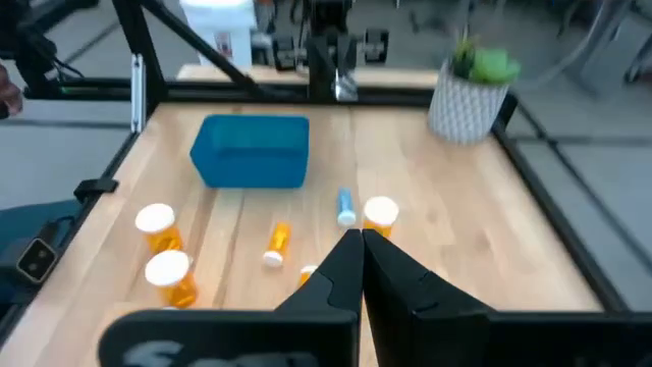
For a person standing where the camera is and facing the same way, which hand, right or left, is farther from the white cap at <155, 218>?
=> right
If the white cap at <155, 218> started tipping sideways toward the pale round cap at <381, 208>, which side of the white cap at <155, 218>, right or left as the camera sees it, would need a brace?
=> right
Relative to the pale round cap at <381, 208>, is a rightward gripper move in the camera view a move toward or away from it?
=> toward
